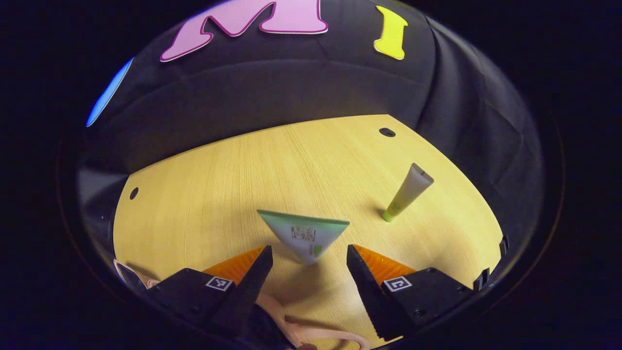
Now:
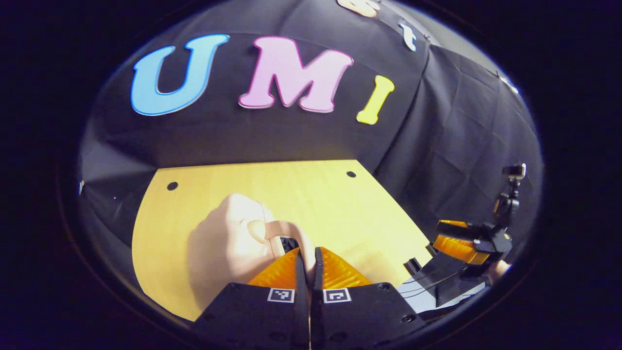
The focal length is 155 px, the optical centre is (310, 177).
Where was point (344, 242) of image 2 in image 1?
hidden
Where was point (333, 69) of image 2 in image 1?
out of view
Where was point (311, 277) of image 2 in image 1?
on the gripper
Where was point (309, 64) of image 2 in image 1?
out of view
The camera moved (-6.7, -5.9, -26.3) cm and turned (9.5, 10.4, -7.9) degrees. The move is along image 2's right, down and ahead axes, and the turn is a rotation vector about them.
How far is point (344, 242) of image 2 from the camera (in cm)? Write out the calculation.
Match in image 1: hidden, so can't triangulate
Estimated depth ≈ 44.0 cm
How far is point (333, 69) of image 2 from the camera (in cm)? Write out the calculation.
Match in image 1: out of view, so can't triangulate
Estimated depth ≈ 34.9 cm
